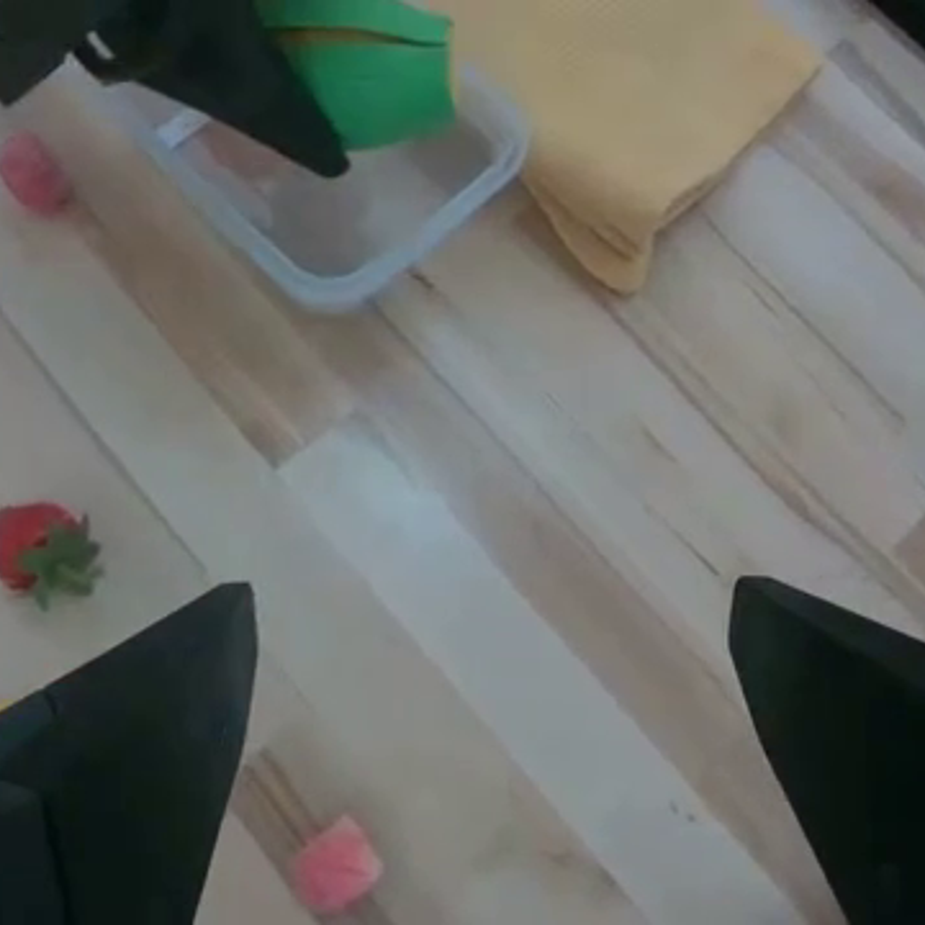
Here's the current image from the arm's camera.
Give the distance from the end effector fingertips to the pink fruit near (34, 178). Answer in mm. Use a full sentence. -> From the end effector fingertips to the pink fruit near (34, 178) it is 315 millimeters.
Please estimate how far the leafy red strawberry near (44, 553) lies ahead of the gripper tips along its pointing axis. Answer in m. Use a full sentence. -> For the fingertips to be even with the leafy red strawberry near (44, 553), the arm must advance 0.161 meters.
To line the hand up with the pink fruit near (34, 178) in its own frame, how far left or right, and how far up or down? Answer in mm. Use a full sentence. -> The sideways and vertical offset from the gripper's axis to the pink fruit near (34, 178) is 167 millimeters left and 48 millimeters up.
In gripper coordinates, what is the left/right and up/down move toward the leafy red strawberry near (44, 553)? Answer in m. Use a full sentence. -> The in-plane displacement from the gripper axis to the leafy red strawberry near (44, 553) amounts to 0.139 meters left and 0.072 meters down.
